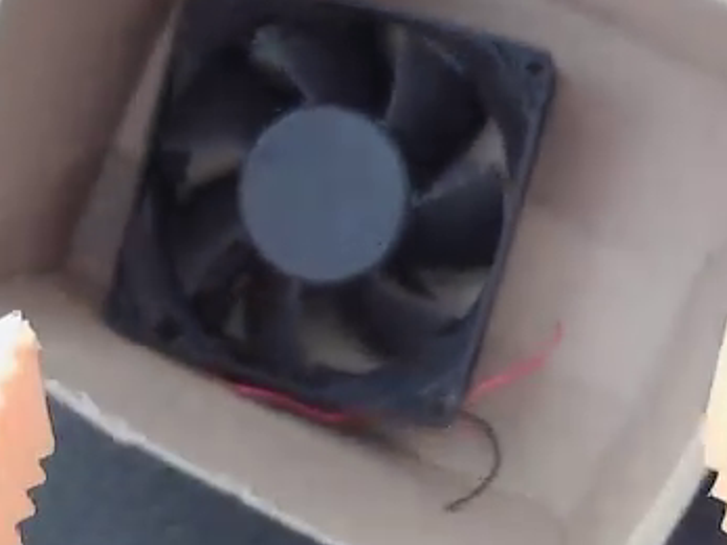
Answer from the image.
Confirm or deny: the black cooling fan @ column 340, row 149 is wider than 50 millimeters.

Yes.

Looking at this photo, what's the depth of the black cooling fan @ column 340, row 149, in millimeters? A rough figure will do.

279 millimeters.

